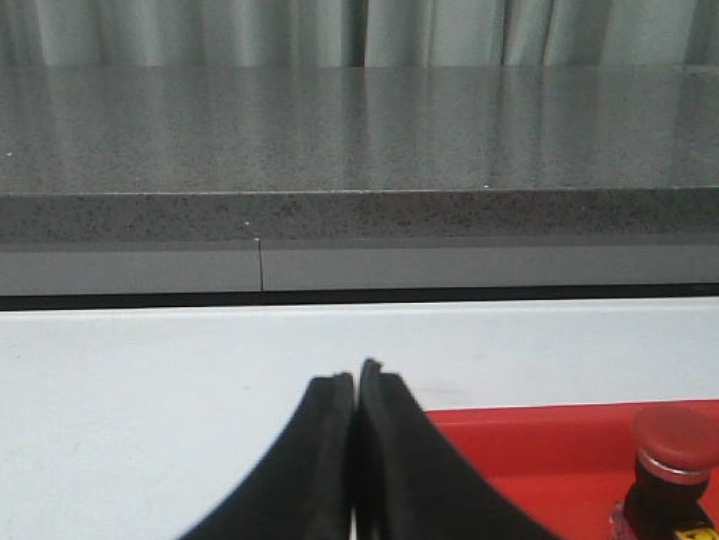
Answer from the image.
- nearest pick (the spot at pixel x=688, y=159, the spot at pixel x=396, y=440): the spot at pixel x=396, y=440
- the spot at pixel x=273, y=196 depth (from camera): 530 mm
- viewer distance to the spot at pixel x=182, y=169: 583 mm
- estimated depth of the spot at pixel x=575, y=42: 1098 mm
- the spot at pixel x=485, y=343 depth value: 518 mm
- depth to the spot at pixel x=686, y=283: 591 mm
